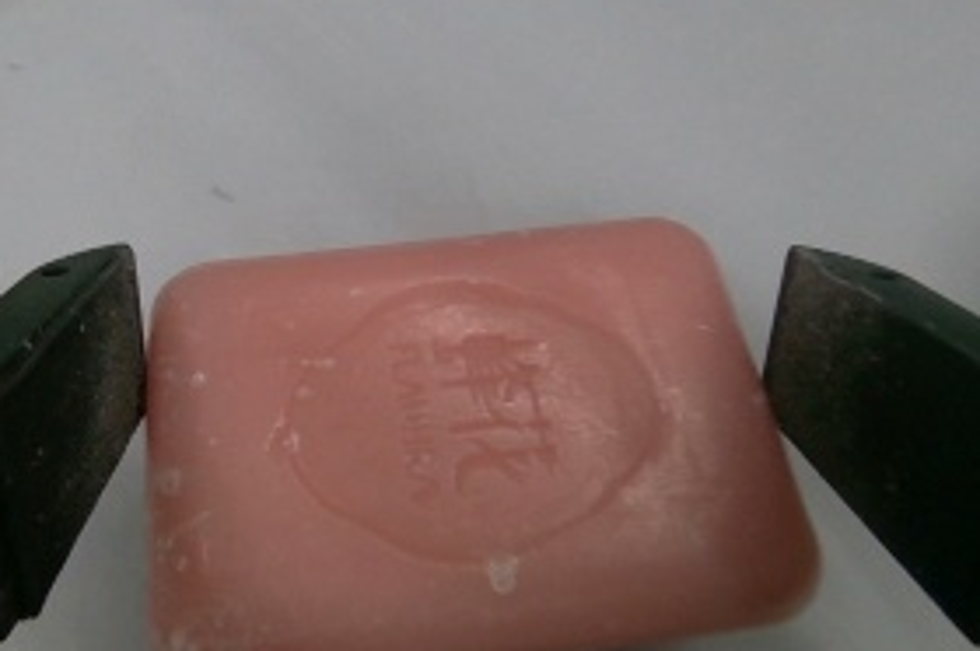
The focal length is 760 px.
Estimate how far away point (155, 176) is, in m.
0.140
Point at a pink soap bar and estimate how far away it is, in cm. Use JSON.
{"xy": [470, 484], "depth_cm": 7.4}
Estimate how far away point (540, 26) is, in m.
0.160
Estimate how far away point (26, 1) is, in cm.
16.1
